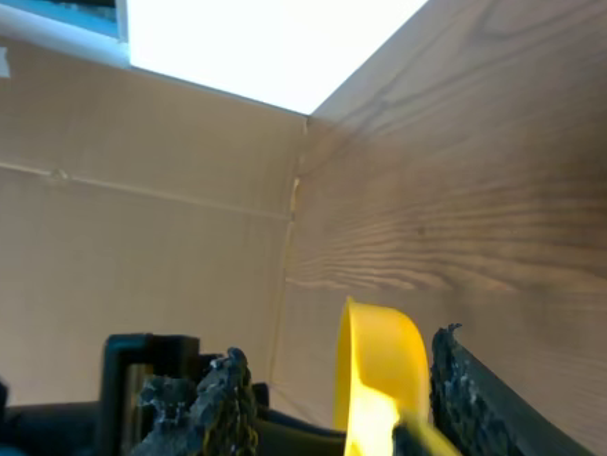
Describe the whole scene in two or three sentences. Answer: A brown wood-grain surface fills the right side of the view, and a plain tan cardboard panel meets it on the left. At the bottom, a bright yellow curved piece sits between two dark, rough-textured gripper fingers, with a black object to the left. A very bright white area shows at the top.
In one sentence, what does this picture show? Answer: A close-up view from a gripper shows a yellow curved object between its dark fingers, with a wood-grain surface and a cardboard panel beyond.
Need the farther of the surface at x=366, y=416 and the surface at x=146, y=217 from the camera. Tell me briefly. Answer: Probably the surface at x=146, y=217.
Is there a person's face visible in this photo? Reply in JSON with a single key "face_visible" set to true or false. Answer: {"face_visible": false}
